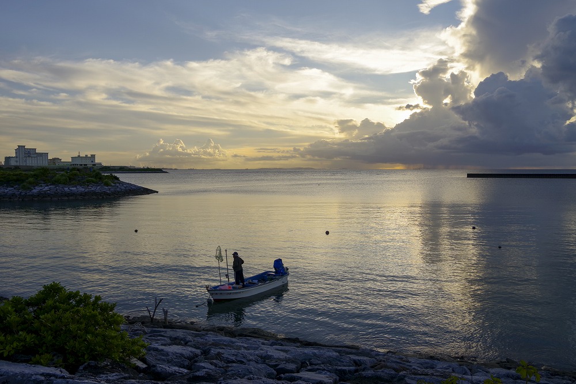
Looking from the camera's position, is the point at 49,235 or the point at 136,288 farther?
the point at 49,235

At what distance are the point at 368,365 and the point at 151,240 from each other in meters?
34.8

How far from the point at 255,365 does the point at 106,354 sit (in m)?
4.95

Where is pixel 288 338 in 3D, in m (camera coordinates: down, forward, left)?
(6.91, 18.95, -0.01)

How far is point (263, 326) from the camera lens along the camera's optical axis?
859 inches

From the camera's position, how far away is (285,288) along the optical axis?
28.0 metres

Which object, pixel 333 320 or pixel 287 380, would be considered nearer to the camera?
pixel 287 380

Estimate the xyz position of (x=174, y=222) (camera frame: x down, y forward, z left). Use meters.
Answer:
(4.49, 59.16, 16.72)

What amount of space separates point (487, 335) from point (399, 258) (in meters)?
16.3

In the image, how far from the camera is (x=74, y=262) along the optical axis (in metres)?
33.6

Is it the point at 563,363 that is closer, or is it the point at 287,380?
the point at 287,380

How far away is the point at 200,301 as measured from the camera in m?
25.1

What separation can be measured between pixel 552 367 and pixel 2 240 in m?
50.1

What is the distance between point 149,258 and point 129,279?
22.5 feet

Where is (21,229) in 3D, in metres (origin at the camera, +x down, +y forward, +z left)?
(4.77, 51.25, 33.99)

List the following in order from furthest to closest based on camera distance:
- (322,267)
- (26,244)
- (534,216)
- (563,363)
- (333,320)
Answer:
(534,216), (26,244), (322,267), (333,320), (563,363)

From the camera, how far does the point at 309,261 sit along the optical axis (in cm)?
3544

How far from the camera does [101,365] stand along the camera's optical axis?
34.3 feet

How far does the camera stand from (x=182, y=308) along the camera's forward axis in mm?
23781

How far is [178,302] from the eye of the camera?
81.0 ft

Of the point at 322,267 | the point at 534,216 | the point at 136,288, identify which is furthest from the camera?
the point at 534,216

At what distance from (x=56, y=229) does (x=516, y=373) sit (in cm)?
5207

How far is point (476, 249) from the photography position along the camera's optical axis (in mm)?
40438
